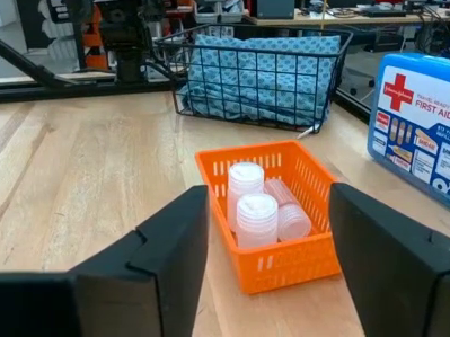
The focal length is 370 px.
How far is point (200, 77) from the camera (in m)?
0.57
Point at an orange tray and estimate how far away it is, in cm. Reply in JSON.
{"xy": [290, 263], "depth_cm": 26.4}
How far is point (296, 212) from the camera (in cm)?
31.6
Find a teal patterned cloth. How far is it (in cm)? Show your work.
Location: (255, 85)
Opposite edges: (189, 80), (329, 81)
Size in the image = sqrt((329 - 189)^2 + (81 - 80)^2) = 140 px
Actual size ≈ 21.8 cm
Depth = focal length * actual size / size in the image = 370 * 21.8 / 140 = 57.6 cm
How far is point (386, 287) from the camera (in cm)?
7.4
